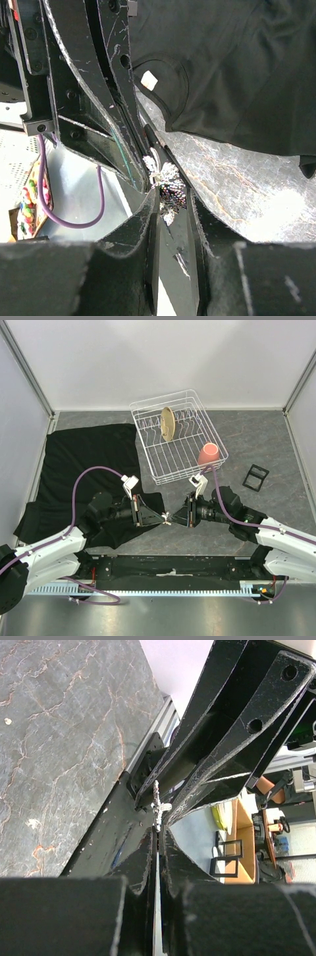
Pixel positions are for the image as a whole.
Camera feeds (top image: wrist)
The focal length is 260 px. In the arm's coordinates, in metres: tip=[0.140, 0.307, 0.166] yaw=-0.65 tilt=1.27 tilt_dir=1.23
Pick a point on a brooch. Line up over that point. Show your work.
Brooch: pixel (162, 175)
Spot straight below the gripper: (175, 194)
Error right in the image ≈ 0.001 m
Error up in the image ≈ 0.010 m
Image right, in the arm's axes = (cos(yaw), sin(yaw)) = (cos(-0.65), sin(-0.65)) = (0.796, -0.605)
Image up, in the arm's axes = (-sin(yaw), cos(yaw)) = (0.605, 0.796)
Move = error right · image right + error up · image up = 0.001 · (0.796, -0.605) + 0.010 · (0.605, 0.796) = (0.007, 0.007) m
New position = tip + move = (0.140, 0.307) + (0.007, 0.007) = (0.147, 0.314) m
Distance to move = √(0.007² + 0.007²) = 0.010 m
Lined up already (within 0.02 m)? 0.010 < 0.02, so yes
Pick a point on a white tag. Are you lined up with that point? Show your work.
White tag: pixel (148, 79)
Spot straight below the gripper: (175, 194)
Error right in the image ≈ -0.209 m
Error up in the image ≈ 0.235 m
Image right, in the arm's axes = (cos(yaw), sin(yaw)) = (cos(-0.65), sin(-0.65)) = (0.796, -0.605)
Image up, in the arm's axes = (-sin(yaw), cos(yaw)) = (0.605, 0.796)
Move = error right · image right + error up · image up = -0.209 · (0.796, -0.605) + 0.235 · (0.605, 0.796) = (-0.024, 0.314) m
New position = tip + move = (0.140, 0.307) + (-0.024, 0.314) = (0.116, 0.621) m
Distance to move = √((-0.024)² + 0.314²) = 0.315 m
Lined up (within 0.02 m)? 0.315 ≥ 0.02, so no
